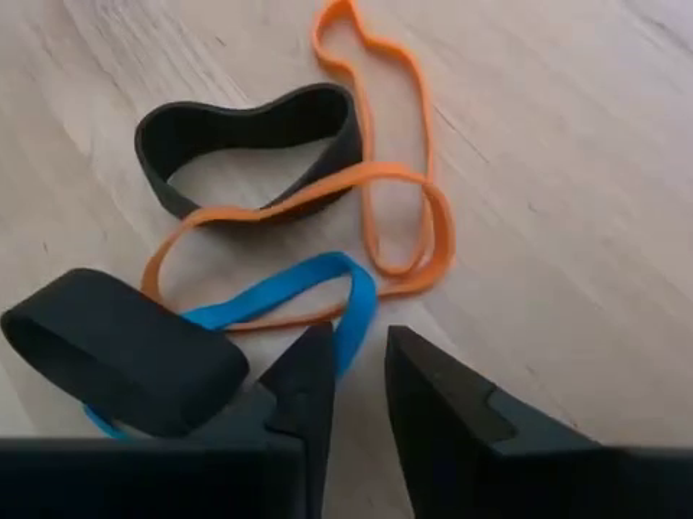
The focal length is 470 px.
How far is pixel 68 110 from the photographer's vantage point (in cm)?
11.9

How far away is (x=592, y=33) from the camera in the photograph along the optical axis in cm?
11.4

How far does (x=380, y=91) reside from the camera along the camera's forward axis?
0.114 meters

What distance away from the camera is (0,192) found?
0.115 metres

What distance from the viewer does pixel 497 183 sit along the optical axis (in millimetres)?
108

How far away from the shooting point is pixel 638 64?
11.2 centimetres

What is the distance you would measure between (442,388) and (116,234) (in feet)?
0.274

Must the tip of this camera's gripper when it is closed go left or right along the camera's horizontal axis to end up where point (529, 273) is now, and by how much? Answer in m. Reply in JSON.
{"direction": "right", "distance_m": 0.035}

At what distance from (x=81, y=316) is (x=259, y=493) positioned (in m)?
0.066

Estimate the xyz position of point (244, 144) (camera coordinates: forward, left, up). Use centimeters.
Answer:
(11.3, 2.5, 2.8)

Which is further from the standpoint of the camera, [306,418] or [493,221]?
[493,221]

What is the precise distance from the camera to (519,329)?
10.0 cm

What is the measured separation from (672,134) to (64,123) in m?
0.147

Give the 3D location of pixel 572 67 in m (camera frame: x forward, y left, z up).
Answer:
(0.113, -0.053, 0.045)

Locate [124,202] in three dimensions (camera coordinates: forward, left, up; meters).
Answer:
(0.112, 0.055, 0.014)

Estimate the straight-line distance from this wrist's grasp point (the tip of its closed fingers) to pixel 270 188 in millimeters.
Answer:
42

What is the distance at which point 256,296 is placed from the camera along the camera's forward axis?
103 millimetres

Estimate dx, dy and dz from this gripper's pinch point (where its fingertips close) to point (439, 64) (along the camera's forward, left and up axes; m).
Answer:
(0.006, -0.018, 0.066)

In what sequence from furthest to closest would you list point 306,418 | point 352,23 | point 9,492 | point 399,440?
point 352,23 > point 399,440 > point 306,418 > point 9,492

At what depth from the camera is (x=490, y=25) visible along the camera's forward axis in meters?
0.117

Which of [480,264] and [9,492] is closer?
[9,492]

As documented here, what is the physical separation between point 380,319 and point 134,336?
5.0 centimetres

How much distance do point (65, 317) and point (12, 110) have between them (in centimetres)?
7.3

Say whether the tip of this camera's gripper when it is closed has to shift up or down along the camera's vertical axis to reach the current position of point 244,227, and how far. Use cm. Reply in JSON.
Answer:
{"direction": "up", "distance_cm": 2.6}

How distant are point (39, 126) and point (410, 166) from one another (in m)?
0.097

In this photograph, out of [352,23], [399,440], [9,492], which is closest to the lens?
[9,492]
